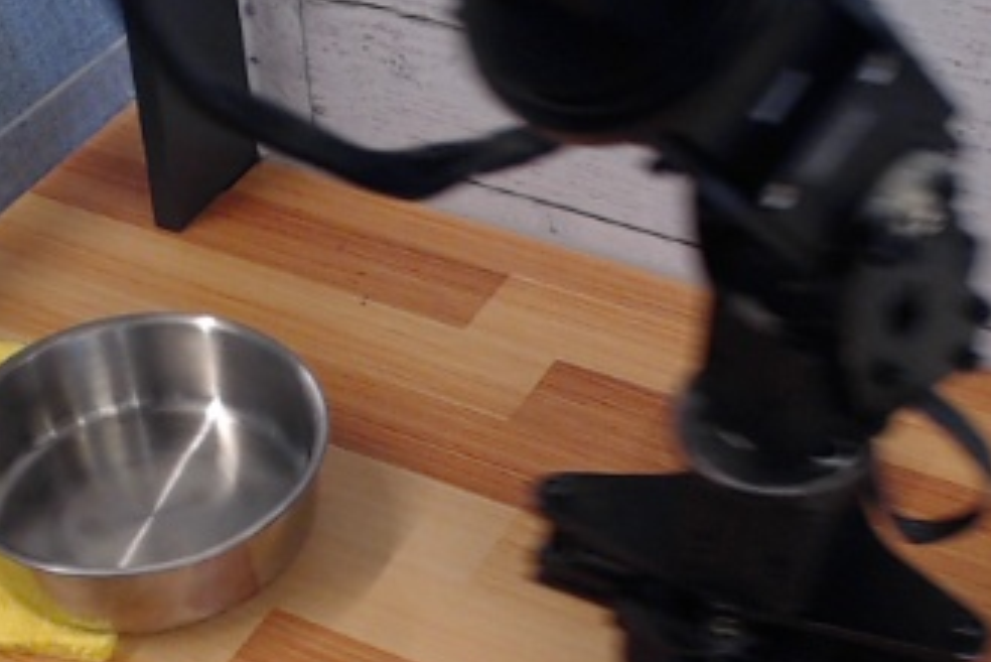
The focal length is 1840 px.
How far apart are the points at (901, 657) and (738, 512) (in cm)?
6.0
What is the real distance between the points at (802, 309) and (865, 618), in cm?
8.3
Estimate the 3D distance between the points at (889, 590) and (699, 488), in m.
0.052
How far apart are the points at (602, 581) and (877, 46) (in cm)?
17.0
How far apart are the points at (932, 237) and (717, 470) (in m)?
0.072
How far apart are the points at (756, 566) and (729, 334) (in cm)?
5.8
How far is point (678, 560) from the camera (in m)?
0.392
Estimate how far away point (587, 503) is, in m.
0.405
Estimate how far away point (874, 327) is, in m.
0.315
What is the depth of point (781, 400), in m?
0.341
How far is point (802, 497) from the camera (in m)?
0.351
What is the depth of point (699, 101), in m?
0.232
